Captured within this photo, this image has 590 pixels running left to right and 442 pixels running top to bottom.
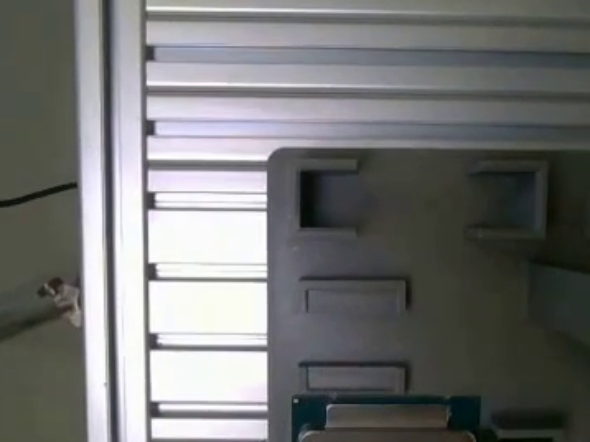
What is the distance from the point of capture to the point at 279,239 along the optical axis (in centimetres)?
35.8

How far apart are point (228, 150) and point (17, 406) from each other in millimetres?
1041

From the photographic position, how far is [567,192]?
351 millimetres

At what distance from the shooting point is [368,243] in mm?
356

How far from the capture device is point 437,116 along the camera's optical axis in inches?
14.21

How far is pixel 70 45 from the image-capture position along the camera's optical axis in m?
1.201

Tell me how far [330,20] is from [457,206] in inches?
4.81

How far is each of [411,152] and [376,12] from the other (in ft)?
0.256

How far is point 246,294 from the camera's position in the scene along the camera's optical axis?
0.367 metres

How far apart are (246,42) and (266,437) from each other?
0.726 feet

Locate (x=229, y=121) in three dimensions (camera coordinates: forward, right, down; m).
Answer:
(0.367, -0.035, -0.054)

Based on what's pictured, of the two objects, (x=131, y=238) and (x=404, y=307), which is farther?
(x=131, y=238)

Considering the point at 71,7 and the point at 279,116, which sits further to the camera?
the point at 71,7

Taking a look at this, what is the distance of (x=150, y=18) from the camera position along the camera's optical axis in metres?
0.369

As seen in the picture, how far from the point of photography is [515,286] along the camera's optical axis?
1.155 ft

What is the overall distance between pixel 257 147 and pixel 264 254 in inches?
2.32

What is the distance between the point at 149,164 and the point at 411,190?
14.5 centimetres

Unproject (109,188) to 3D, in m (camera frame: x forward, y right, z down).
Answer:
(0.372, -0.103, -0.017)

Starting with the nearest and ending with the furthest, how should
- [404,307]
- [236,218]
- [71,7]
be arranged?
[404,307] → [236,218] → [71,7]

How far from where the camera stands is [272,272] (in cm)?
35.8

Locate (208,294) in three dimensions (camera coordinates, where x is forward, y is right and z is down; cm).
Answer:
(36.8, -4.8, 4.2)

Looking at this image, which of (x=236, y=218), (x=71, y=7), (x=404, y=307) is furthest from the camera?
(x=71, y=7)
